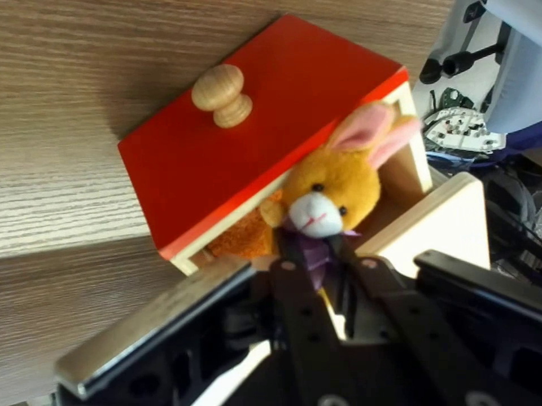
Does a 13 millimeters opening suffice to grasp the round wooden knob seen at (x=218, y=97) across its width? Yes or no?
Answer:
no
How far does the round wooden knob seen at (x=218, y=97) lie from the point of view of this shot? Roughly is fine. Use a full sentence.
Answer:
Seen from the camera, the round wooden knob seen at (x=218, y=97) lies at a depth of 18 centimeters.
